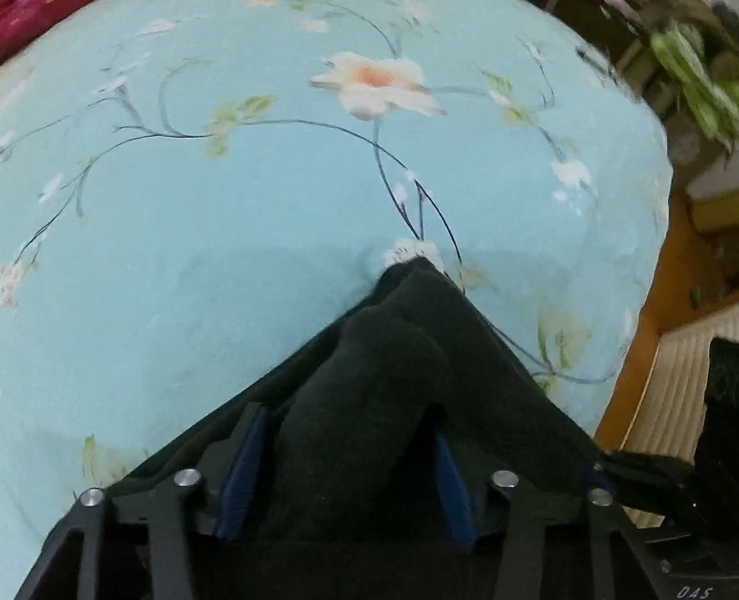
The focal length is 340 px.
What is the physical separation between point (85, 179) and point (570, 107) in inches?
18.38

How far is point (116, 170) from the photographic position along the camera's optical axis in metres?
0.19

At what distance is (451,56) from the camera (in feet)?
0.93

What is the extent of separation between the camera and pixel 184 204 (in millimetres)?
190

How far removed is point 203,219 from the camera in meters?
0.19

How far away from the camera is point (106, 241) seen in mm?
172

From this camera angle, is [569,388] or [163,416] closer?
[163,416]

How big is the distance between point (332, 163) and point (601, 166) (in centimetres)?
25.8

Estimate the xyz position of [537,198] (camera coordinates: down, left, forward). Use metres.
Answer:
(-0.079, -0.129, 0.231)

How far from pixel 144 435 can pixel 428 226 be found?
204mm

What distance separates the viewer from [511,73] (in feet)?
0.95

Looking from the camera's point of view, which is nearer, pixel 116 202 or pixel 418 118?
pixel 116 202

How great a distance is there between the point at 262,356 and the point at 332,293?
50mm

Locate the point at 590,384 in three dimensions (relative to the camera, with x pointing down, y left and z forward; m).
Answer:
(0.055, -0.155, 0.197)

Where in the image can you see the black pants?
(407, 350)

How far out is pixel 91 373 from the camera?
146 millimetres

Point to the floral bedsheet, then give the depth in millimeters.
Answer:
[184,216], 187 millimeters

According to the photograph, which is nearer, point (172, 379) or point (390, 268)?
point (172, 379)

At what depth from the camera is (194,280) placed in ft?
0.57
